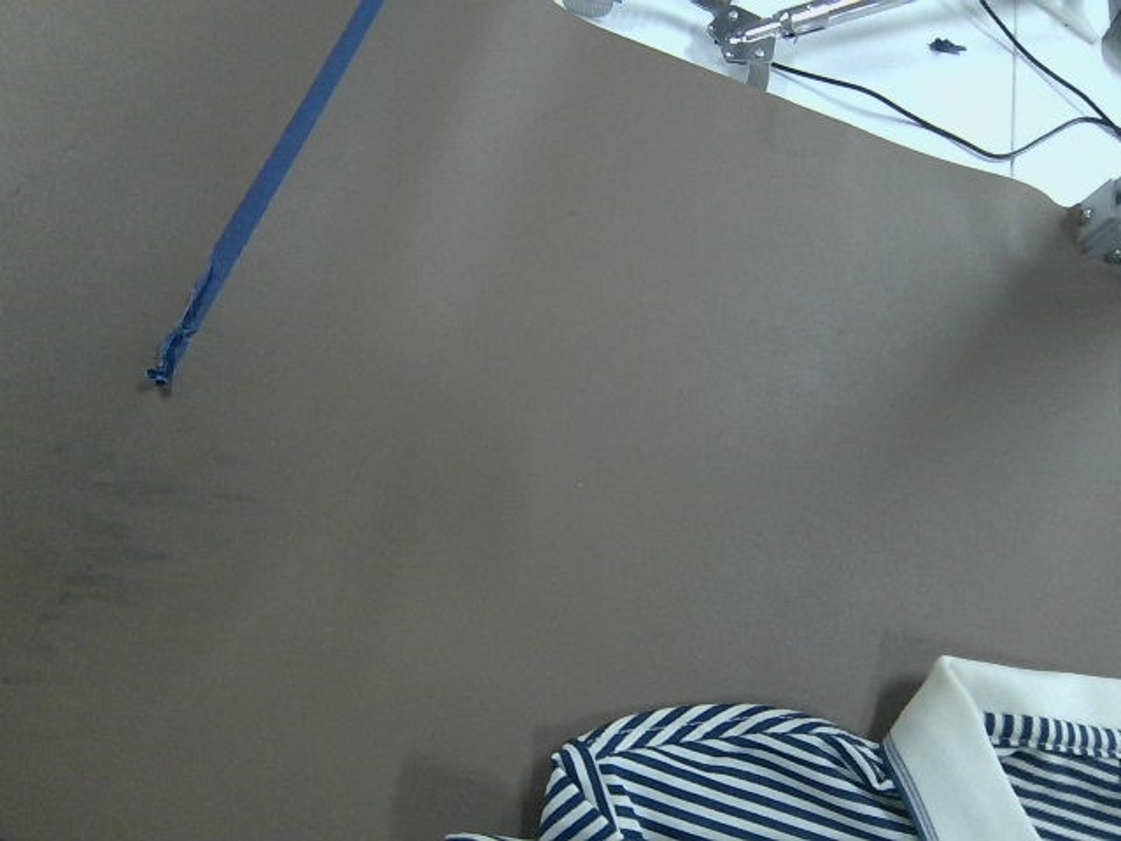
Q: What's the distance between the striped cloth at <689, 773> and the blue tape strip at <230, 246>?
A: Around 10.1in
